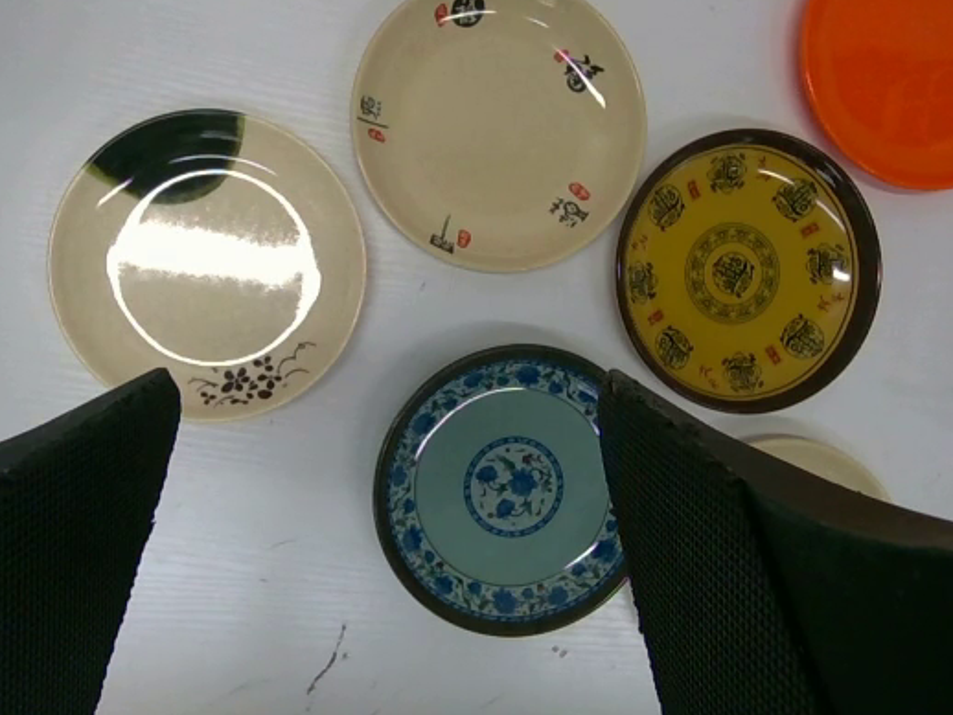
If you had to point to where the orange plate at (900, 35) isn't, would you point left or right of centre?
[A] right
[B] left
[B] left
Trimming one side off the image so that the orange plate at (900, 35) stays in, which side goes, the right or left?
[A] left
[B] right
[A] left
